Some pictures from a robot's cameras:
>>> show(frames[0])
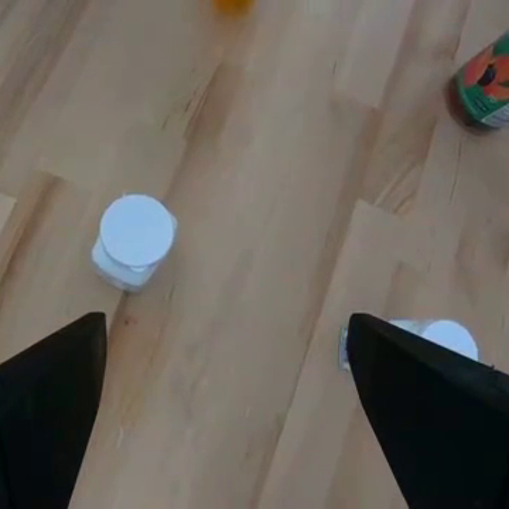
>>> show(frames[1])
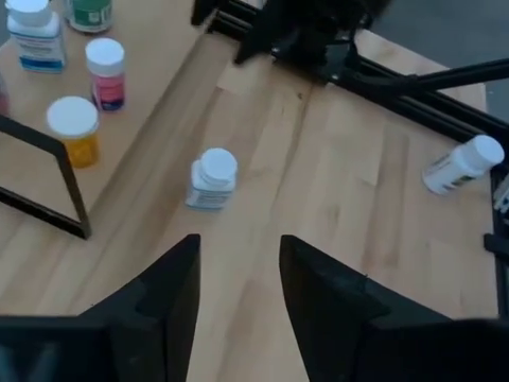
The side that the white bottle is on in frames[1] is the right.
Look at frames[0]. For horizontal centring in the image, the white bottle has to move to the right.
